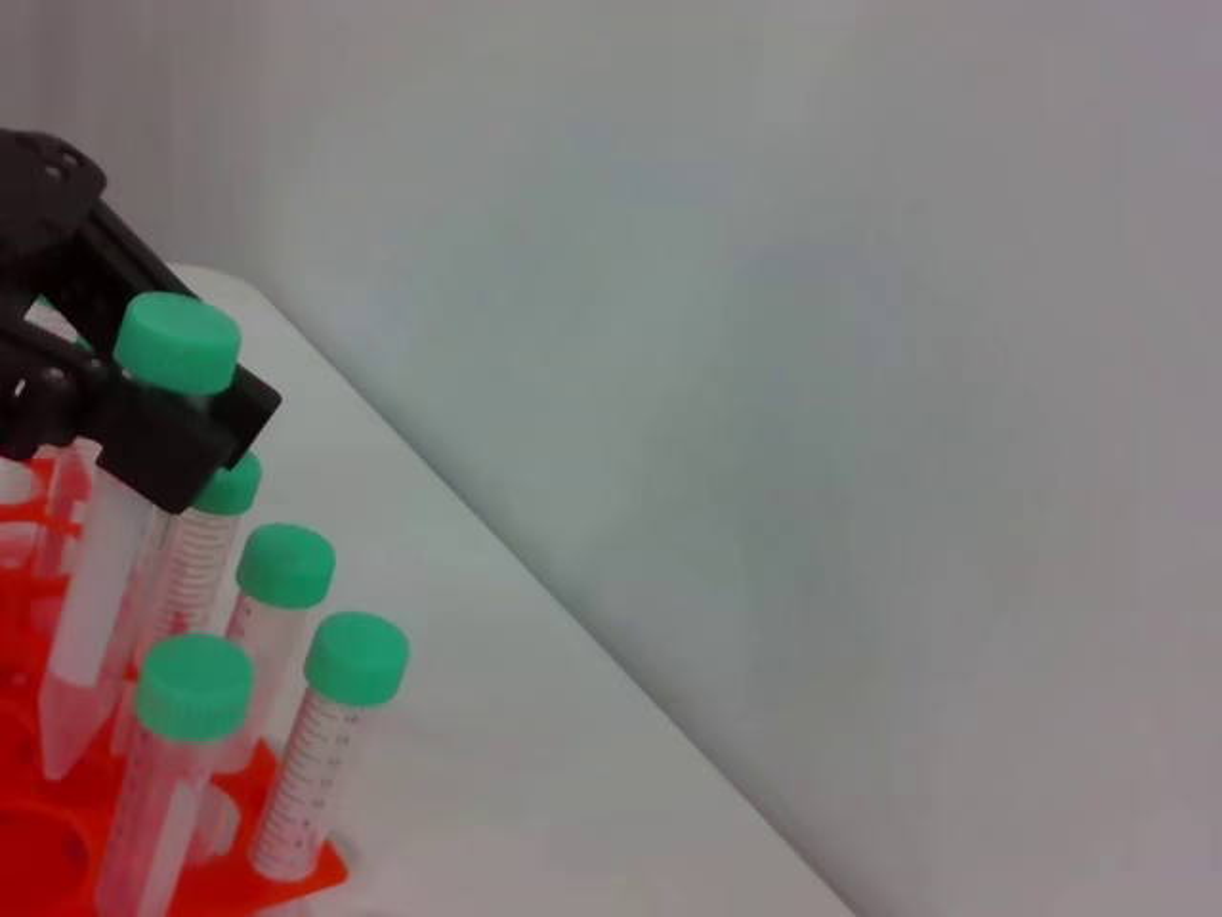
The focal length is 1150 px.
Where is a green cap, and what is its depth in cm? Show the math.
Pixel: (358, 658)
Edges: (311, 644), (402, 674)
Size in pixels = sqrt((402 - 311)**2 + (674 - 644)**2) = 96 px
Actual size ~ 2.2 cm
Distance = focal length * actual size / size in pixels = 1150 * 2.2 / 96 = 26.4 cm
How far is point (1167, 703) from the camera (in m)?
0.38
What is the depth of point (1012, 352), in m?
0.40
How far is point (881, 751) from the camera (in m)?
0.45
